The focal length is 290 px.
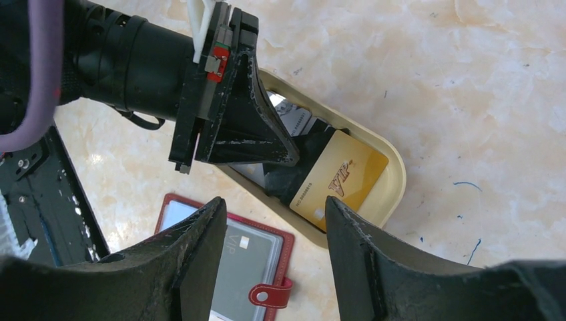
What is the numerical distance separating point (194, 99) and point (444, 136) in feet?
0.682

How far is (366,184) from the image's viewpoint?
0.248 meters

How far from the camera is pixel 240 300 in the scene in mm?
277

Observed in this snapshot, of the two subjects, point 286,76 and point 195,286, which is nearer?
point 195,286

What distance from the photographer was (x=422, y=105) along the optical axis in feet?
0.839

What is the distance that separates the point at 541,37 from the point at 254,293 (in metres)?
0.318

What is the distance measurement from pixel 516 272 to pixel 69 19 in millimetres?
193

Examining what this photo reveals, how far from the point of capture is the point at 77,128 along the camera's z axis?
0.395m

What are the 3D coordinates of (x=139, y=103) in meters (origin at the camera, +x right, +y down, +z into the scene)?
(-0.086, -0.035, 0.173)

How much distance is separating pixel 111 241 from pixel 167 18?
0.943 ft

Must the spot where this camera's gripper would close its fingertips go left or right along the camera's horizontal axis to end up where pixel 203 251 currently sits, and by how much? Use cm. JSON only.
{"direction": "left", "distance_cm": 2.5}

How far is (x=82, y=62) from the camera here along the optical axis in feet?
0.508

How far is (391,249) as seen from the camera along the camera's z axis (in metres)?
0.083

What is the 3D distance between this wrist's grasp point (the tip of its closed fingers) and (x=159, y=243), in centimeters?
7.2

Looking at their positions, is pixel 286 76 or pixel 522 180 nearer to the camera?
pixel 522 180

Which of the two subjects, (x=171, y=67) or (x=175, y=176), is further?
(x=175, y=176)

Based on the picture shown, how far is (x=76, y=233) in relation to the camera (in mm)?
372

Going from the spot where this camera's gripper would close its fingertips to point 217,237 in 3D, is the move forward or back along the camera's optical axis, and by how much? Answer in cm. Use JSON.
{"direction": "back", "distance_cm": 2.4}

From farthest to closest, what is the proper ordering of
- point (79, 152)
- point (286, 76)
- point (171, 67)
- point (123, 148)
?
point (79, 152) → point (123, 148) → point (286, 76) → point (171, 67)

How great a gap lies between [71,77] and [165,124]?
192mm

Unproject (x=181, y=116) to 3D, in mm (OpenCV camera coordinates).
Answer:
(-60, -27, 170)

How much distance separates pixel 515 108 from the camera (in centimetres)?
23.3

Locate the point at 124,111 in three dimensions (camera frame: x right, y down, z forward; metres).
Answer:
(-0.100, -0.032, 0.181)

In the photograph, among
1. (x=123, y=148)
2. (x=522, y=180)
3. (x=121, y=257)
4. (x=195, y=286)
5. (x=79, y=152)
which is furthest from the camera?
(x=79, y=152)

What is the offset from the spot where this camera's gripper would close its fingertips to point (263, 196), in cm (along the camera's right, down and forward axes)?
(-1.4, 1.2, 12.7)

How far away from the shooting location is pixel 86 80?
16.1 centimetres

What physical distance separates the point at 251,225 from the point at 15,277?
0.263m
